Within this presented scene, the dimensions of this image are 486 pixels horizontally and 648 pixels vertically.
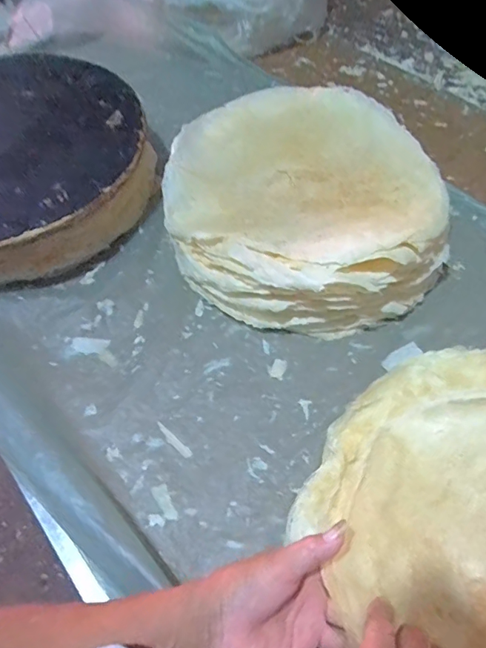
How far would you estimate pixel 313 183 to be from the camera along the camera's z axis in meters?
0.631

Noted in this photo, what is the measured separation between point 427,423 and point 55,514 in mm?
372

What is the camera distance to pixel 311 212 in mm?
590

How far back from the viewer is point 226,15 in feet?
2.794

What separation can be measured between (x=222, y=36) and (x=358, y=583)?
0.921 m

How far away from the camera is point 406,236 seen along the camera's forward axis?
19.85 inches

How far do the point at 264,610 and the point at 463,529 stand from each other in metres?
0.203

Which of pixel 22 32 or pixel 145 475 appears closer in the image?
pixel 145 475

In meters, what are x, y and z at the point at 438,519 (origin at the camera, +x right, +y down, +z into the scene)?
(0.180, 0.179, 0.419)

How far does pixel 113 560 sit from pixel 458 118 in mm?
853

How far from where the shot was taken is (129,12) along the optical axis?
2.871ft

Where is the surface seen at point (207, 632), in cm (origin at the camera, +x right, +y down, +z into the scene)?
(-2.5, 21.8, 32.3)

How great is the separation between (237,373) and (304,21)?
0.755 meters

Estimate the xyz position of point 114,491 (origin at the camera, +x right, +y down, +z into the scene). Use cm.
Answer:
(-13.1, 17.2, 46.7)

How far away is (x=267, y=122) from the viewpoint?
2.154 ft

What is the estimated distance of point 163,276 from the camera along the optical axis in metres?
0.627

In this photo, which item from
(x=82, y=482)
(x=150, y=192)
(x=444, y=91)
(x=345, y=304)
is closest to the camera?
(x=82, y=482)

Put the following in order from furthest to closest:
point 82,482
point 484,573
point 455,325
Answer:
1. point 455,325
2. point 82,482
3. point 484,573

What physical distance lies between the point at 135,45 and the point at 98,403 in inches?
28.19

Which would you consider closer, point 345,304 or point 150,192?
point 345,304

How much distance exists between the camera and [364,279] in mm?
500

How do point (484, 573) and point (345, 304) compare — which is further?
point (345, 304)

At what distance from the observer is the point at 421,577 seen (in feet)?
1.280
